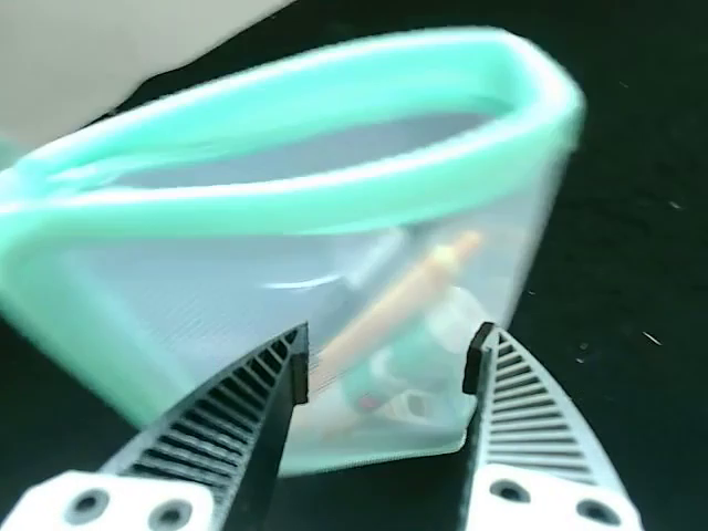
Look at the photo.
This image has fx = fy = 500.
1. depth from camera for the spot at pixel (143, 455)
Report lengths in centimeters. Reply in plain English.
The depth of the spot at pixel (143, 455) is 8.7 cm.
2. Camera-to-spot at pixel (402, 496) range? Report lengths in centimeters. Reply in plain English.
The depth of the spot at pixel (402, 496) is 26.6 cm.
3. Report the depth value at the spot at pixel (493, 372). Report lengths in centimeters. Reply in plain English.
The camera sees the spot at pixel (493, 372) at a depth of 10.9 cm.
